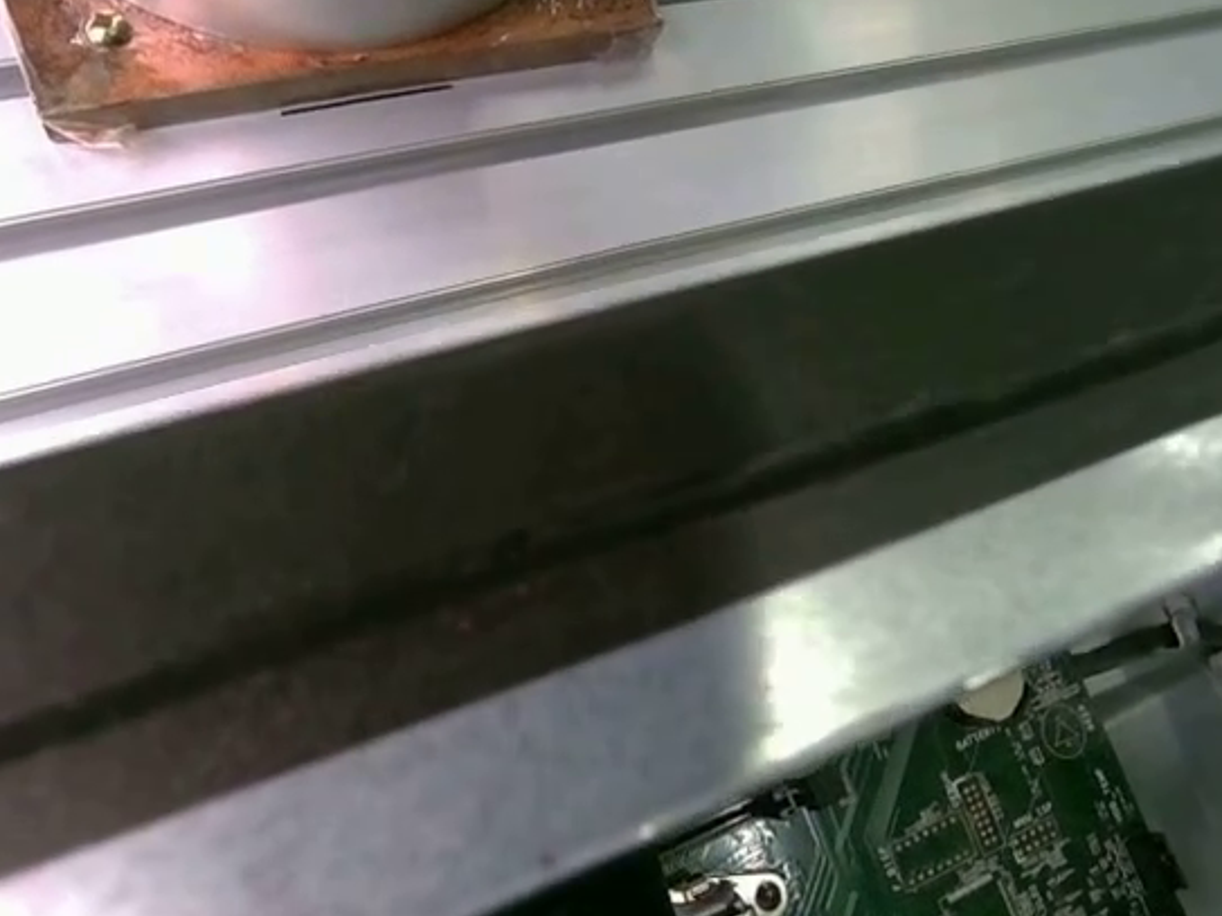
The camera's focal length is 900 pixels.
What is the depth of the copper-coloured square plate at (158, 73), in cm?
21.6
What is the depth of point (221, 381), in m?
0.203
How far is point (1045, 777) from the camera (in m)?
0.204
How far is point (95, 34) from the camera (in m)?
0.201
